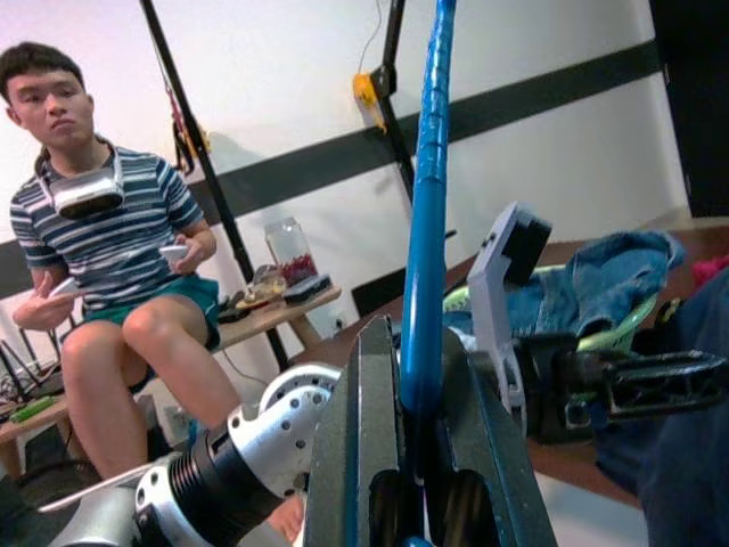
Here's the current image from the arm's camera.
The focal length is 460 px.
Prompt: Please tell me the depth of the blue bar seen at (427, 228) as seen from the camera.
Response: It's about 88 mm away.

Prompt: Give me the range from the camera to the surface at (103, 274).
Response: Approximately 1197 mm.

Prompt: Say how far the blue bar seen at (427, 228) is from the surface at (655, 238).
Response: 471 mm

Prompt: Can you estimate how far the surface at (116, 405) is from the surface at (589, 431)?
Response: 1140 mm or so.

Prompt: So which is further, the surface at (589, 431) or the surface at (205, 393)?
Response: It would be the surface at (205, 393).

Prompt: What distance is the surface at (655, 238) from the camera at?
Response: 462 mm from the camera.

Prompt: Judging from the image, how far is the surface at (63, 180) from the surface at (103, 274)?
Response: Just about 249 mm.

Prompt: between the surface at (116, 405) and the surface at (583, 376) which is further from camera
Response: The surface at (116, 405) is deeper.

